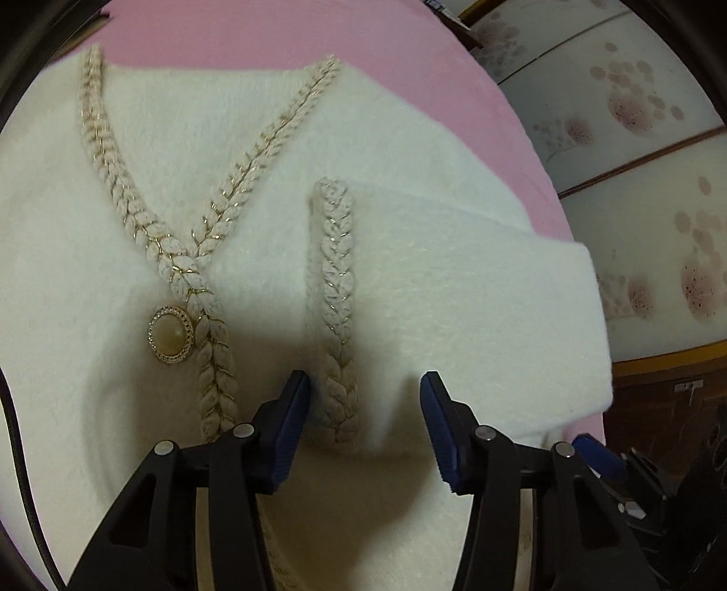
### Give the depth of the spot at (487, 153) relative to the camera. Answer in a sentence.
From where the picture was taken, the spot at (487, 153) is about 25.0 centimetres away.

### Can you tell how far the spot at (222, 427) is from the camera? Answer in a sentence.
The estimated depth of the spot at (222, 427) from the camera is 9.4 centimetres.

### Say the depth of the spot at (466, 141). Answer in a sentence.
The spot at (466, 141) has a depth from the camera of 23.2 centimetres.

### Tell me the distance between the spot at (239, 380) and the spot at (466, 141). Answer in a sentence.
The 3D distance between the spot at (239, 380) and the spot at (466, 141) comes to 28.1 centimetres.

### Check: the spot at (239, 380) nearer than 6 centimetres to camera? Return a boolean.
False

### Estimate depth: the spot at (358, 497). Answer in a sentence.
The range from the camera to the spot at (358, 497) is 10.9 centimetres.

